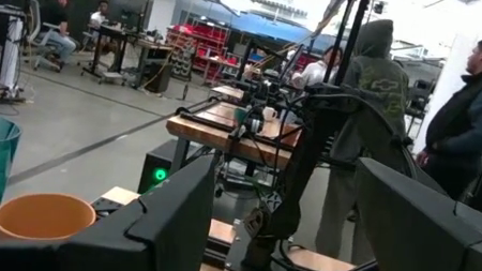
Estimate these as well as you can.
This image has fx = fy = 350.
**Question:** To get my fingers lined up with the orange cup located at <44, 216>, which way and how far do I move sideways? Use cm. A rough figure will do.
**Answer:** 22 to the left

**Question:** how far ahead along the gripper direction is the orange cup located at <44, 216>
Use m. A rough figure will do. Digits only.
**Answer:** 0.18

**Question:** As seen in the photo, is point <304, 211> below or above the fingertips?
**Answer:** below

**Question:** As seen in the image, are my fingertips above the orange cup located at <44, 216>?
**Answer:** yes

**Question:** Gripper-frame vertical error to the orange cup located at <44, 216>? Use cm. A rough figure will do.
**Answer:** 15 down

